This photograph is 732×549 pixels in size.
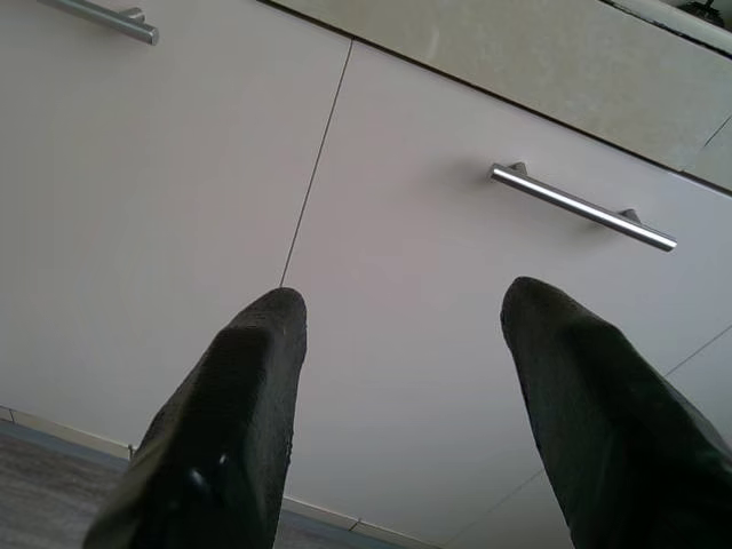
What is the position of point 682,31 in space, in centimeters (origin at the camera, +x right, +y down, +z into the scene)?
(19.1, -14.3, 27.9)

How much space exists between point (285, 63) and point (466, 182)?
0.159 meters

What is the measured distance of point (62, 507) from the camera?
0.669 m

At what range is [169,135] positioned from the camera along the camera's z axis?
0.373m

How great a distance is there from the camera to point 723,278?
0.362 metres

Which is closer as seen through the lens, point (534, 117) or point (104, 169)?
point (534, 117)

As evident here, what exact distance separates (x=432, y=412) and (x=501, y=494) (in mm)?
203

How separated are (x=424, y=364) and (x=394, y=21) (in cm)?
32.7

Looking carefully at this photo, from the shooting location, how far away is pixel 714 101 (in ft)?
0.953

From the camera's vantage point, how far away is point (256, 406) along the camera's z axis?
6.0 cm

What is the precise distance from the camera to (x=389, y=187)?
374 millimetres

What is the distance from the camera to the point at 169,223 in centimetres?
43.3

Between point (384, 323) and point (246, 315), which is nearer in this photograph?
point (246, 315)

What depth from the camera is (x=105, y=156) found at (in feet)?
1.296

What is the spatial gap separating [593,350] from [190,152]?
376mm

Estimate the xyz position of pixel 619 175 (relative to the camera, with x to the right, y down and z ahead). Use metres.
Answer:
(0.185, -0.068, 0.336)

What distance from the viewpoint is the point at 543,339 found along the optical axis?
3.24 inches

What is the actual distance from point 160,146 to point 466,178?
250 millimetres

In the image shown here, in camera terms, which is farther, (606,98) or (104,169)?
(104,169)

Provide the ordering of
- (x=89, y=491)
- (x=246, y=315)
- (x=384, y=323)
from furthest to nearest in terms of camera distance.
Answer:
1. (x=89, y=491)
2. (x=384, y=323)
3. (x=246, y=315)

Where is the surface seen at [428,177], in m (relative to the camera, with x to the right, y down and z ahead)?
(0.049, -0.071, 0.362)

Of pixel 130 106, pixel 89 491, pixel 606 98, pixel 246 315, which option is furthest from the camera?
pixel 89 491

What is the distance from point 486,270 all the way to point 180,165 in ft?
0.907
